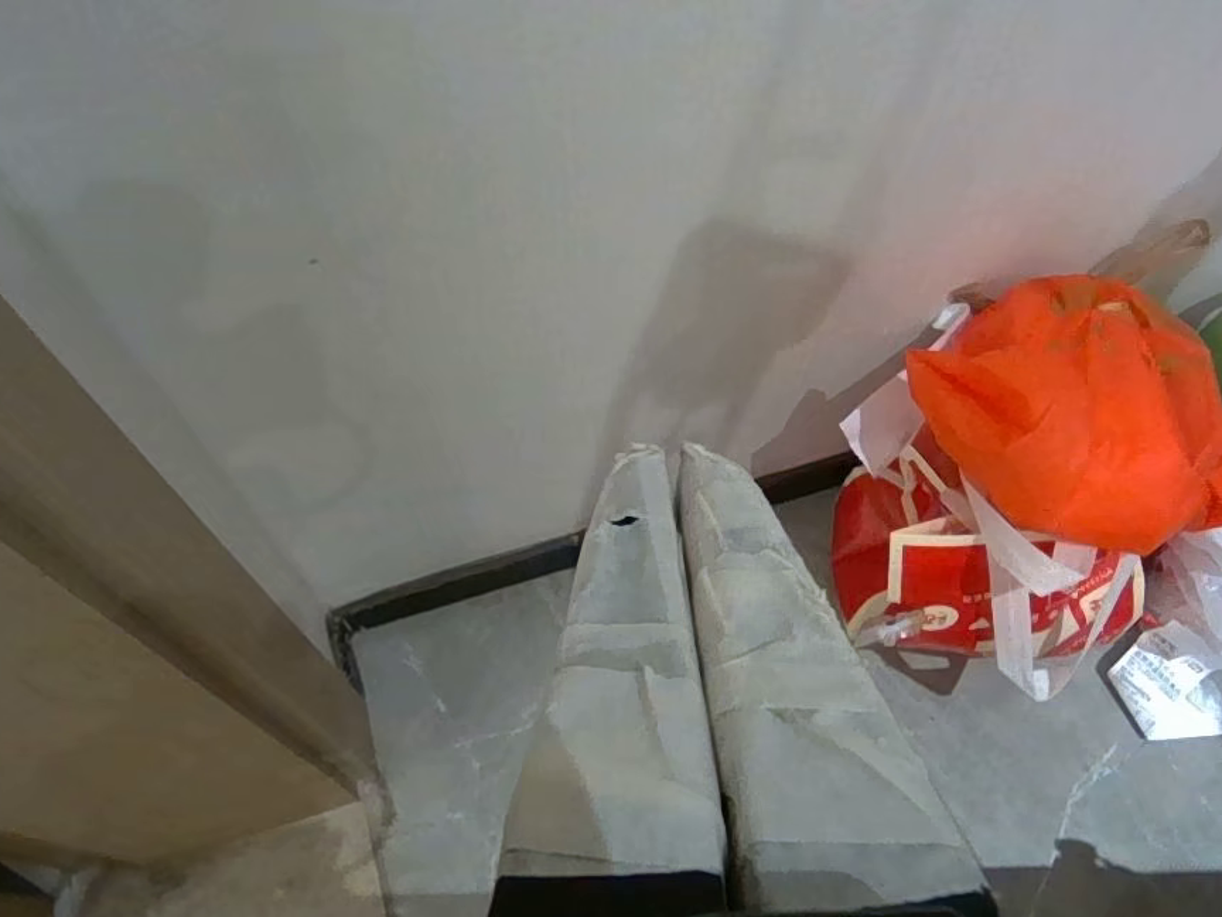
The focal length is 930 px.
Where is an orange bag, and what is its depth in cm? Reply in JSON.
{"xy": [1071, 405], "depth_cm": 56.1}
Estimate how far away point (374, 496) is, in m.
0.68
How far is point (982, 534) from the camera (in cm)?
61.9
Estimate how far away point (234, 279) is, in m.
0.47
